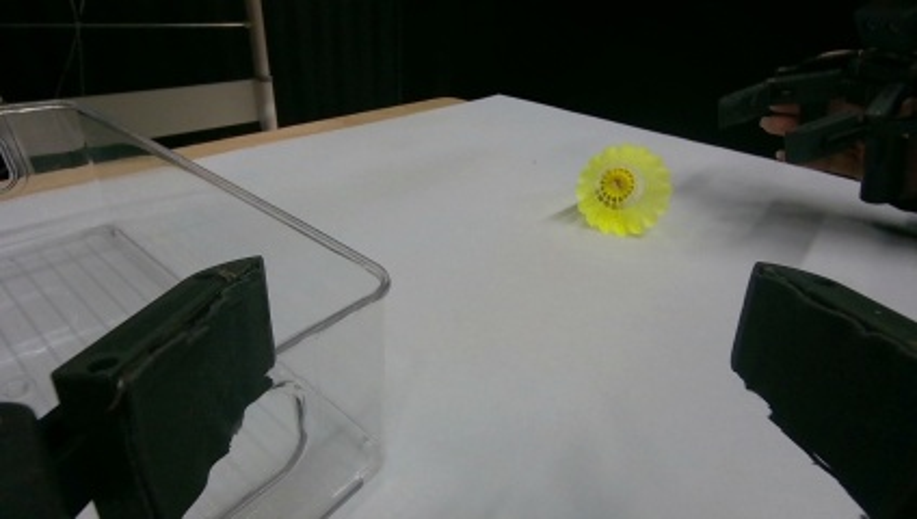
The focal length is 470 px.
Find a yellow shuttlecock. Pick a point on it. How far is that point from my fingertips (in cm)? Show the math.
Where the fingertips would meet: at (498, 290), depth ≈ 11.4 cm
Yellow shuttlecock: at (626, 182), depth ≈ 33.8 cm
Forward = object depth − fingertip depth = 33.8 − 11.4 = 22.4 cm
Right of the fingertips ≈ 11.1 cm
Down from the fingertips ≈ -6.3 cm
Straight-line distance = √(forward² + right² + down²) = √(22.4² + 11.1² + (-6.3)²) = 25.8 cm
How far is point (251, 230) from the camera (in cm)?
17.6
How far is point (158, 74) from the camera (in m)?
1.501
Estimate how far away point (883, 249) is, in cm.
35.0
